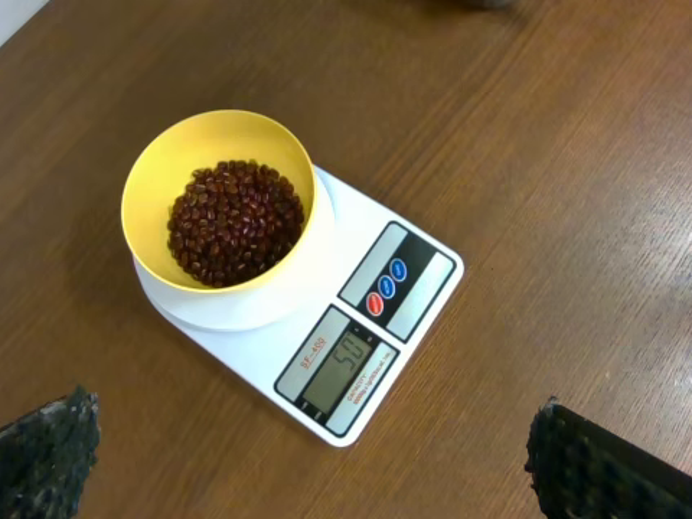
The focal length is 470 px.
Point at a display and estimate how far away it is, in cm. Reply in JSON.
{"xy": [346, 358], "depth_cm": 30.9}
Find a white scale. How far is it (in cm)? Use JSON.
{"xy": [346, 315], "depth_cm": 31.5}
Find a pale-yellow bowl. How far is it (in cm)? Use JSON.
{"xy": [219, 136], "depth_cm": 31.6}
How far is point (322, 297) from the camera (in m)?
0.32
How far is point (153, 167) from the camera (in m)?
0.30
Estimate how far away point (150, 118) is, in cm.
40.7
